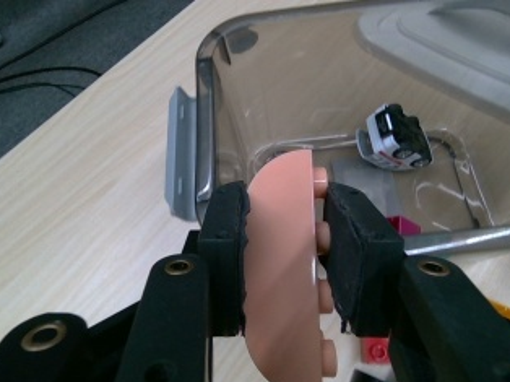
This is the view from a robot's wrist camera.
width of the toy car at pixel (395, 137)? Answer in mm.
60 mm
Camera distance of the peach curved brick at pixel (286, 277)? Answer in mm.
96 mm
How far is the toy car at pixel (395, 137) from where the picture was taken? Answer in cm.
26.2 cm
